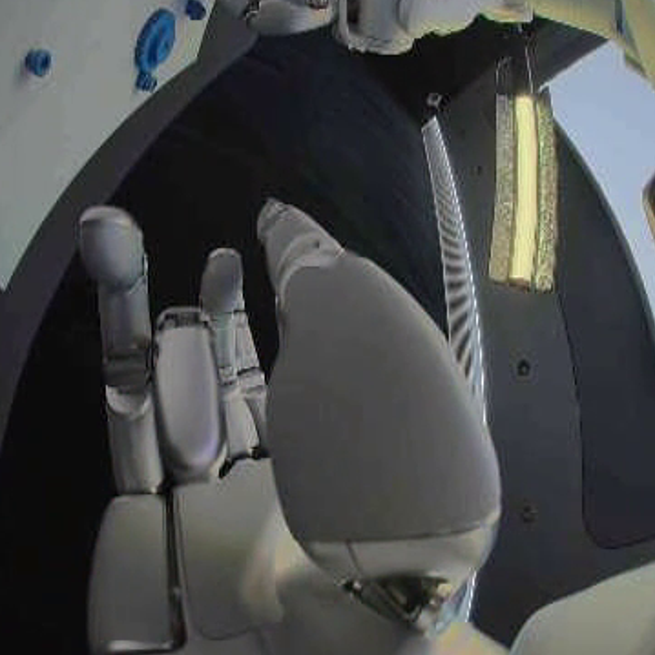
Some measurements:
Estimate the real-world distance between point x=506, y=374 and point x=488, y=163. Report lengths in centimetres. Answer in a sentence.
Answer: Point x=506, y=374 and point x=488, y=163 are 131.2 cm apart.
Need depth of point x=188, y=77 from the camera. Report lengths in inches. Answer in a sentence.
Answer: Point x=188, y=77 appears at a camera distance of 11.9 in.
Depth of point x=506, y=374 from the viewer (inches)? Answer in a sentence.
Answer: Point x=506, y=374 lies at roughly 46.7 in from the camera.
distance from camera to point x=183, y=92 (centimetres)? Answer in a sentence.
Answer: Along the camera's viewing axis, point x=183, y=92 is 31.8 cm out.
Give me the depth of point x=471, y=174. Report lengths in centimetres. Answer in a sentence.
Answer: Looking through the camera, point x=471, y=174 is about 169.5 cm away.
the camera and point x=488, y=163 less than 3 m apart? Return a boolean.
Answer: True
